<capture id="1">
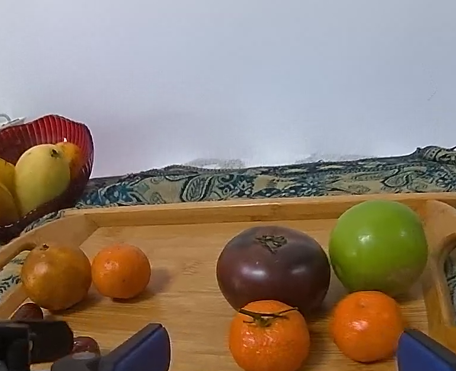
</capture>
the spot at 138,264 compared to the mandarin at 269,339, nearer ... mandarin at 269,339
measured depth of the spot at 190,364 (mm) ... 228
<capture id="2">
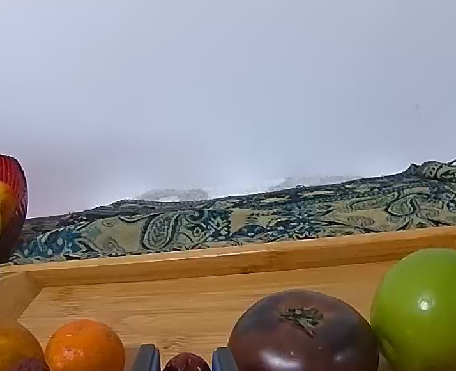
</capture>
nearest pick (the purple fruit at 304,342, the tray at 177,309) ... purple fruit
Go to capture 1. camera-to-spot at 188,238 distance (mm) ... 374
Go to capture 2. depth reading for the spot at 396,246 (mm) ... 300
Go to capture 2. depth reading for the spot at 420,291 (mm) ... 183
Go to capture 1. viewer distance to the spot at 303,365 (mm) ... 211
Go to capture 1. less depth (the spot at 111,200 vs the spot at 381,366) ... spot at 381,366
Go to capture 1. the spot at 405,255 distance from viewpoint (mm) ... 222
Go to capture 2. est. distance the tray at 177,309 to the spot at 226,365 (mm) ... 185
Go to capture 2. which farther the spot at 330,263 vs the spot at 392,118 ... spot at 392,118
